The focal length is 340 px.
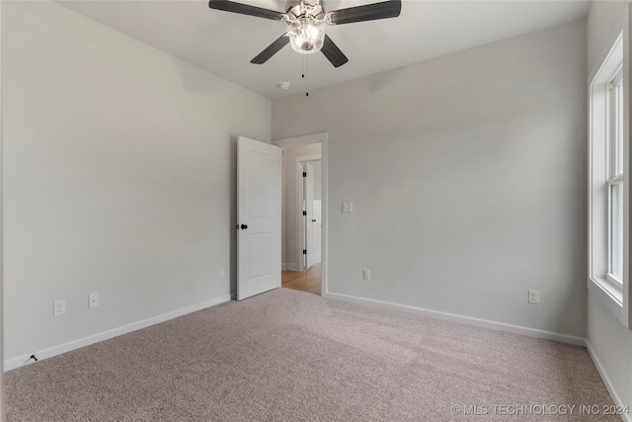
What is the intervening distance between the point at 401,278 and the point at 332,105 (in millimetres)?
2137

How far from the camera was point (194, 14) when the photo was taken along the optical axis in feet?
8.79

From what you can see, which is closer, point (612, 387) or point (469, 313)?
point (612, 387)

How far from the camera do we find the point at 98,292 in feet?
9.19

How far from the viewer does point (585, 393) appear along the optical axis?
2.09m

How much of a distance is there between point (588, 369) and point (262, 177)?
354cm

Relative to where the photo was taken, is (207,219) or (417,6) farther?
(207,219)

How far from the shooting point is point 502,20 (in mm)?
2748

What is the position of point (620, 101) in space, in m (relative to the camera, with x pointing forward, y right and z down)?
(2.34, 2.11, -0.76)

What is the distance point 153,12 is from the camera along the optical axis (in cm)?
266

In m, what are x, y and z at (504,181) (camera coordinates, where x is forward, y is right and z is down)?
(3.01, 1.68, -0.26)

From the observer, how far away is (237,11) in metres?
2.18

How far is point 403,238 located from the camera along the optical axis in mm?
3531

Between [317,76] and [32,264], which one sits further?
[317,76]

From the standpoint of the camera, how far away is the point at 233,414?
191 centimetres

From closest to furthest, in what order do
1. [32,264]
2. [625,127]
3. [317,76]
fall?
1. [625,127]
2. [32,264]
3. [317,76]

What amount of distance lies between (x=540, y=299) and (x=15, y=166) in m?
4.18

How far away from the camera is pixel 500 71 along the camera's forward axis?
303 centimetres

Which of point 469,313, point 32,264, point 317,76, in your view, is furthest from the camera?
point 317,76

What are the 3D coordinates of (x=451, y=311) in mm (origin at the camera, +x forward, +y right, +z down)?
(3273, 1315, 976)

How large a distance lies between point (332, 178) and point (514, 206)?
6.23ft

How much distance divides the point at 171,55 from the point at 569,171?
3.74 m

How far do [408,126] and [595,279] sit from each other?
2.04m
